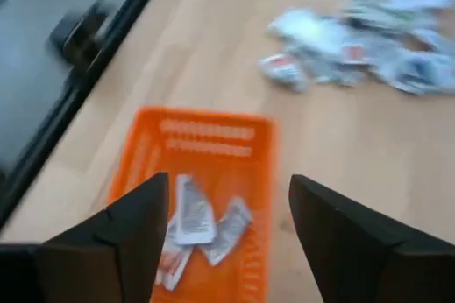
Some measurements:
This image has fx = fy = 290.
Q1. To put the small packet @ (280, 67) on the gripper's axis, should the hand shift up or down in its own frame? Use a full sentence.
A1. In the gripper's own frame, the vertical direction toward the small packet @ (280, 67) is up.

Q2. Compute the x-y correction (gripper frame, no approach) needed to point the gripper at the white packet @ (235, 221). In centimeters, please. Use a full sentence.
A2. To center the white packet @ (235, 221) on the tool axis, the gripper moves 1.5 centimeters right and 8.3 centimeters down.

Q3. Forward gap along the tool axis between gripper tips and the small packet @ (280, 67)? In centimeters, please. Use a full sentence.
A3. In the pointing direction, the distance still to close between the jaws and the small packet @ (280, 67) is 21.5 centimeters.

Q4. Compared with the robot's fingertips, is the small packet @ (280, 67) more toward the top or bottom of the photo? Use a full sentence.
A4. The small packet @ (280, 67) is nearer the top of the photo than the robot's fingertips.

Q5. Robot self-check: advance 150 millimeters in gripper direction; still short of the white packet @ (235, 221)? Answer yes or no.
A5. no

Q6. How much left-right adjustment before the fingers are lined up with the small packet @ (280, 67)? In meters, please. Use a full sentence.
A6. The off-center distance of the small packet @ (280, 67) from the gripper centerline is 0.069 meters right.

